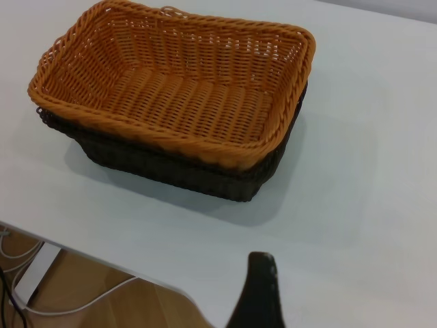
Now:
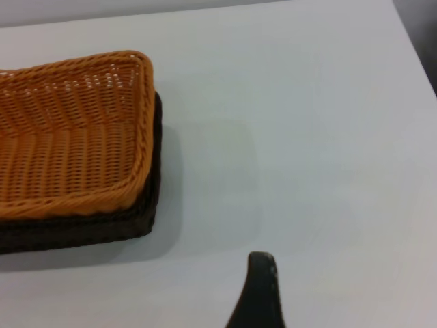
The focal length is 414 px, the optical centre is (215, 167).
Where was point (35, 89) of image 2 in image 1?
[199, 37]
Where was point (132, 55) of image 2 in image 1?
[299, 32]
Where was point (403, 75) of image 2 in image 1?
out of view
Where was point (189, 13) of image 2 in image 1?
[360, 11]
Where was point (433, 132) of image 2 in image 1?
out of view
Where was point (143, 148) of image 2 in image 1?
[282, 120]
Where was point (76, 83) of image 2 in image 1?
[238, 43]
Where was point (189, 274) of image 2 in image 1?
[273, 254]
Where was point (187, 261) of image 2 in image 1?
[275, 241]
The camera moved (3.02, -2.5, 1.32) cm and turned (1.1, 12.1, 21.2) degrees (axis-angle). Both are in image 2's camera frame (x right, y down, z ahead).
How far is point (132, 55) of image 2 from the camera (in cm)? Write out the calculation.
Match in image 1: (299, 32)
Lens distortion: small
Without the rotation = (299, 32) rotated by (-1.1, -12.1, -21.2) degrees = (160, 37)
Shift in x = 160 - 132 = 28 px
Pixels from centre = 160 - 215 = -55 px
Depth = (focal length * move right - pixels from centre * move ahead) / shift = (414 * 3.02 - (-55) * 1.32) / 28 = (1250.28 - (-72.6)) / 28 = 1322.88 / 28 = 47.2 cm
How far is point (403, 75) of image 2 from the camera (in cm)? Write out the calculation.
Match in image 1: out of view, so can't triangulate
Estimated depth ~ 61.3 cm
